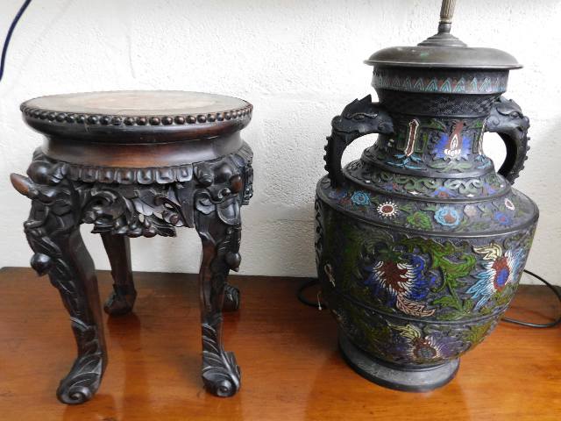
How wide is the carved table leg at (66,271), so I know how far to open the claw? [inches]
Maybe 2.8 inches.

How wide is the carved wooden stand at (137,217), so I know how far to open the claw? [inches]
Maybe 11.0 inches.

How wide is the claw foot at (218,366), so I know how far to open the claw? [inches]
Maybe 2.0 inches.

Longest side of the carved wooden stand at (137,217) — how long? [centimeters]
Somewhere around 40.2 centimeters.

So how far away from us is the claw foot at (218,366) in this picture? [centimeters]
98.9 centimeters from the camera.

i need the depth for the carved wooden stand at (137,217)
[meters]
Depth: 0.855 meters.

